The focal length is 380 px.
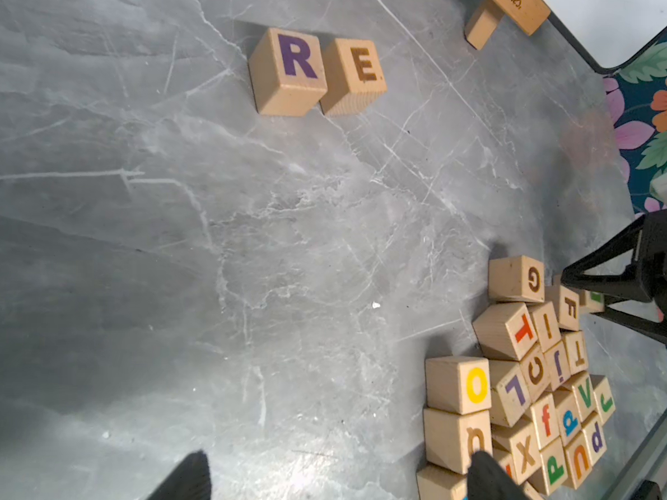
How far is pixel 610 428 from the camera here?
1.203 feet

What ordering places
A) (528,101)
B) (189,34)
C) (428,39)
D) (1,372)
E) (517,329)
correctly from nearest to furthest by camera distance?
(1,372) → (189,34) → (517,329) → (428,39) → (528,101)

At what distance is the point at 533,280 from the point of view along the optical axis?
0.280 m

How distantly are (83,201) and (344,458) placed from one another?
17.4 cm

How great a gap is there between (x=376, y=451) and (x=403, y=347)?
59 mm

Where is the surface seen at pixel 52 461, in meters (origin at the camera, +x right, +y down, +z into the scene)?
(-0.105, 0.074, 0.142)

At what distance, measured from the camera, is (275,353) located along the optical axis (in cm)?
19.5

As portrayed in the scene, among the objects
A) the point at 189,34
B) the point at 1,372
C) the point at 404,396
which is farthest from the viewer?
the point at 404,396

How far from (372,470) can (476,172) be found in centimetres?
22.4

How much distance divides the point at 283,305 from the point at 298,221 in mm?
45

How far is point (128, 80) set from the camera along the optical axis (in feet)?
0.582

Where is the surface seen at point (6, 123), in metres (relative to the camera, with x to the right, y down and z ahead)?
(-0.127, -0.046, 0.152)

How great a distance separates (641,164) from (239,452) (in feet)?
2.064

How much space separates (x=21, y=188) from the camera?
15.1cm

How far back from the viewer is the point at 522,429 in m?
0.246

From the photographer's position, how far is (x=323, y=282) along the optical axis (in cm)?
21.6

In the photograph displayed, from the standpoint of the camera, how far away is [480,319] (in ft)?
0.914

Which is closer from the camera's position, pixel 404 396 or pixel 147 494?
pixel 147 494

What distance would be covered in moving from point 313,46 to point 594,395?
1.087 feet

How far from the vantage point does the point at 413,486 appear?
0.745 ft

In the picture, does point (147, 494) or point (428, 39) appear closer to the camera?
point (147, 494)

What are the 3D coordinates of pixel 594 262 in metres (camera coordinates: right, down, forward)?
(0.209, 0.010, 0.293)

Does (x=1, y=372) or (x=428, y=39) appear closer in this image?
(x=1, y=372)
